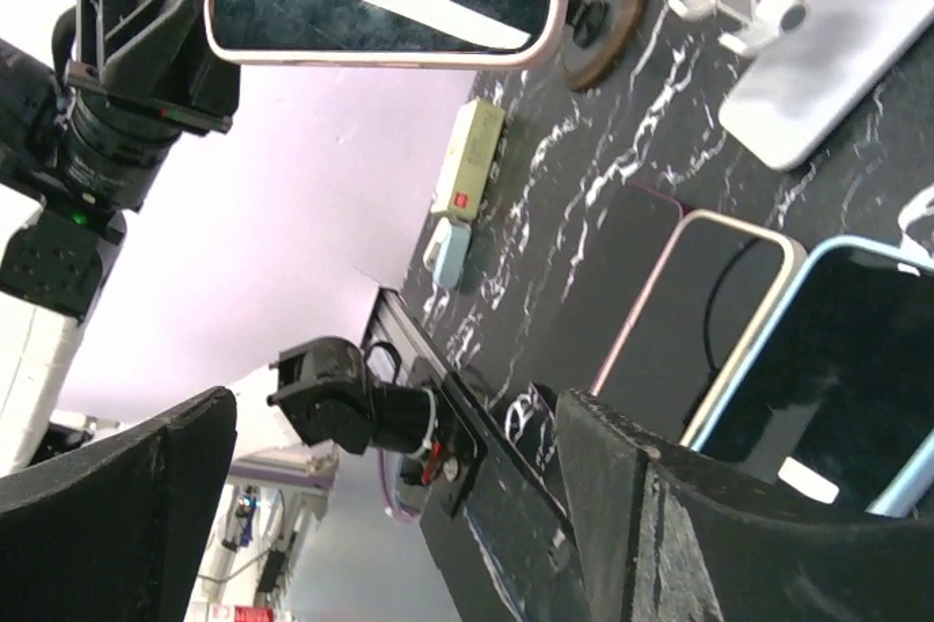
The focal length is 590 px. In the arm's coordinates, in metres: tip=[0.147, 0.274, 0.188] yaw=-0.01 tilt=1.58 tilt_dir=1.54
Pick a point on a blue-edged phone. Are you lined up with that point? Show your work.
Blue-edged phone: pixel (860, 399)
Going straight down, the gripper lands at: (833, 506)
Gap right in the image: about 0.026 m
Gap up in the image: about 0.028 m
Image right, in the arm's axes = (cos(yaw), sin(yaw)) = (cos(-0.01), sin(-0.01)) = (1.000, -0.010)
Image up, in the arm's axes = (-sin(yaw), cos(yaw)) = (0.010, 1.000)
Move = gap right * image right + gap up * image up = 0.026 * (1.000, -0.010) + 0.028 * (0.010, 1.000) = (0.026, 0.028) m
Target = tip + move = (0.147, 0.274) + (0.026, 0.028) = (0.173, 0.302) m
Length of the move = sqrt(0.026^2 + 0.028^2) = 0.038 m
Lined up (within 0.02 m)? 0.038 >= 0.02, so no
